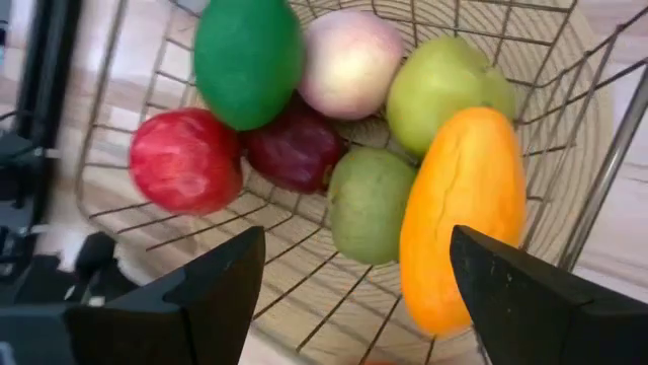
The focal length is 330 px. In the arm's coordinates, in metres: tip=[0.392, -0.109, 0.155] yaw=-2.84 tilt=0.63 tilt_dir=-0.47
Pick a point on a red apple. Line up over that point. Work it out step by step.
Red apple: at (184, 160)
Going straight down, the gripper lands at: (402, 229)
Error right in the picture ≈ -0.134 m
Error up in the picture ≈ 0.041 m
Picture right, in the arm's axes = (cos(yaw), sin(yaw)) = (cos(-2.84), sin(-2.84)) = (-0.955, -0.297)
Picture up, in the arm's axes = (-sin(yaw), cos(yaw)) = (0.297, -0.955)
Move = error right × picture right + error up × picture up = -0.134 × (-0.955, -0.297) + 0.041 × (0.297, -0.955) = (0.140, 0.001) m
Goal = tip + move = (0.392, -0.109) + (0.140, 0.001) = (0.532, -0.108) m
Distance to move = √(0.140² + 0.001²) = 0.140 m
Lined up before moving (within 0.02 m)? 0.140 ≥ 0.02, so no
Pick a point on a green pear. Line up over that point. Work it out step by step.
Green pear: at (367, 204)
Going straight down, the gripper lands at: (402, 229)
Error right in the picture ≈ -0.029 m
Error up in the picture ≈ 0.012 m
Picture right, in the arm's axes = (cos(yaw), sin(yaw)) = (cos(-2.84), sin(-2.84)) = (-0.955, -0.297)
Picture up, in the arm's axes = (-sin(yaw), cos(yaw)) = (0.297, -0.955)
Move = error right × picture right + error up × picture up = -0.029 × (-0.955, -0.297) + 0.012 × (0.297, -0.955) = (0.031, -0.003) m
Goal = tip + move = (0.392, -0.109) + (0.031, -0.003) = (0.423, -0.112) m
Distance to move = √(0.031² + (-0.003)²) = 0.031 m
Lined up before moving (within 0.02 m)? 0.031 ≥ 0.02, so no
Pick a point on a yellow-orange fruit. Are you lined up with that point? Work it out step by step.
Yellow-orange fruit: at (466, 217)
Going straight down, the gripper lands at: (402, 229)
Error right in the picture ≈ 0.030 m
Error up in the picture ≈ 0.006 m
Picture right, in the arm's axes = (cos(yaw), sin(yaw)) = (cos(-2.84), sin(-2.84)) = (-0.955, -0.297)
Picture up, in the arm's axes = (-sin(yaw), cos(yaw)) = (0.297, -0.955)
Move = error right × picture right + error up × picture up = 0.030 × (-0.955, -0.297) + 0.006 × (0.297, -0.955) = (-0.027, -0.015) m
Goal = tip + move = (0.392, -0.109) + (-0.027, -0.015) = (0.365, -0.124) m
Distance to move = √((-0.027)² + (-0.015)²) = 0.031 m
Lined up (within 0.02 m)? 0.031 ≥ 0.02, so no
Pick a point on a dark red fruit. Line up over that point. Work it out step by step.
Dark red fruit: at (295, 151)
Going straight down, the gripper lands at: (402, 229)
Error right in the picture ≈ -0.081 m
Error up in the picture ≈ 0.049 m
Picture right, in the arm's axes = (cos(yaw), sin(yaw)) = (cos(-2.84), sin(-2.84)) = (-0.955, -0.297)
Picture up, in the arm's axes = (-sin(yaw), cos(yaw)) = (0.297, -0.955)
Move = error right × picture right + error up × picture up = -0.081 × (-0.955, -0.297) + 0.049 × (0.297, -0.955) = (0.092, -0.023) m
Goal = tip + move = (0.392, -0.109) + (0.092, -0.023) = (0.484, -0.132) m
Distance to move = √(0.092² + (-0.023)²) = 0.095 m
Lined up before moving (within 0.02 m)? 0.095 ≥ 0.02, so no
